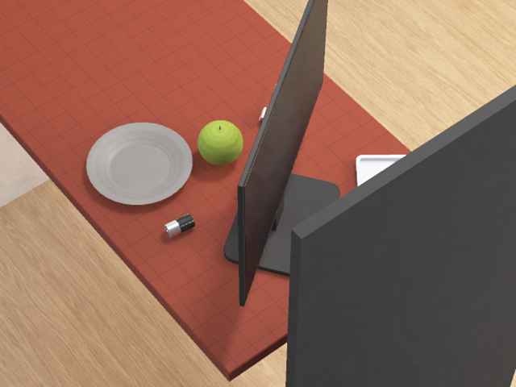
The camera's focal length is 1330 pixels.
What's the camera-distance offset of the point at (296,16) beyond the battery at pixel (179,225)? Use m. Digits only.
1.42
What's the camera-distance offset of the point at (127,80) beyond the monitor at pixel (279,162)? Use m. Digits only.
0.43
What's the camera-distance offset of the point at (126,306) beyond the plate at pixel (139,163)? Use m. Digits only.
0.71
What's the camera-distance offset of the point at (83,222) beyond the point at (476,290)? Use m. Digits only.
1.15
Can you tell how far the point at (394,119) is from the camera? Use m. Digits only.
3.55
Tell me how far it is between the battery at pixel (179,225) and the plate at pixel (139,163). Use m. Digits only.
0.18
